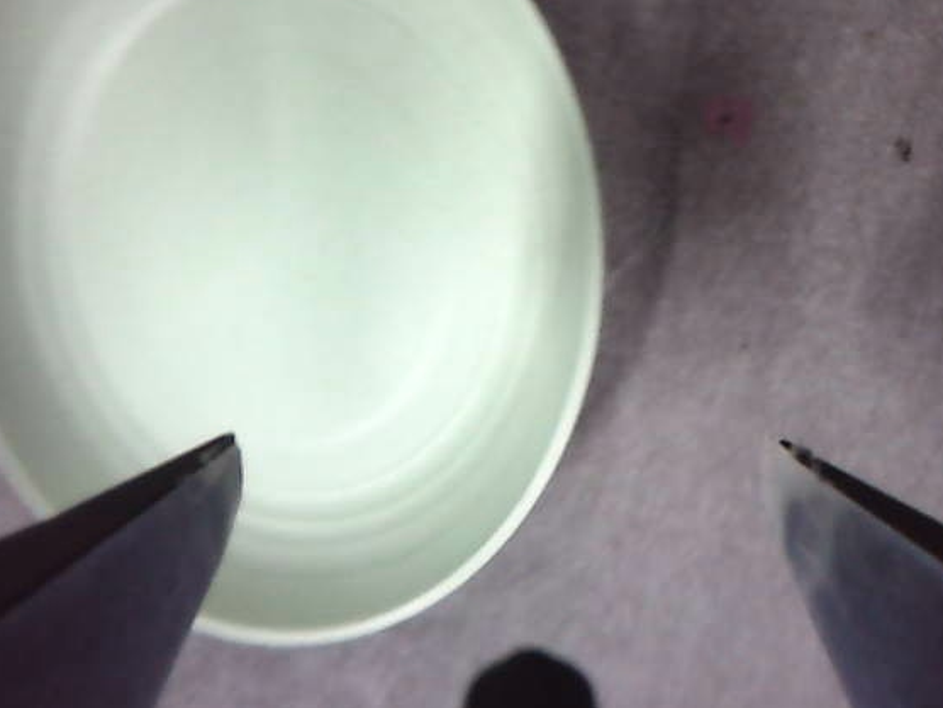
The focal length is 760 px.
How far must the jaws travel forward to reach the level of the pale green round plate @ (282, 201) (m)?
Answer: 0.097 m.
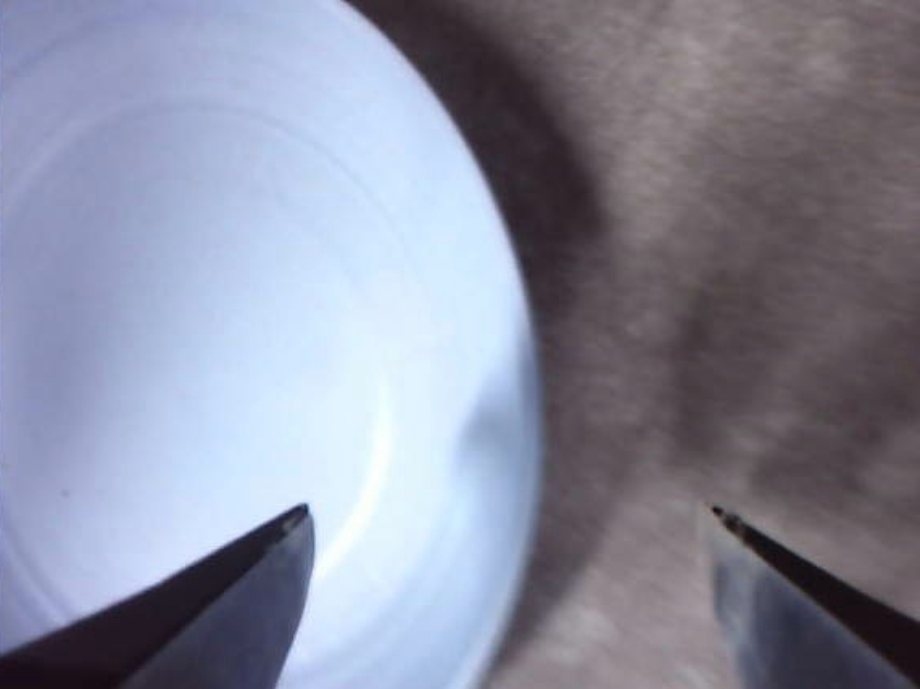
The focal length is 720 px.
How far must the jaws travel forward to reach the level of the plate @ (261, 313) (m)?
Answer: 0.053 m.
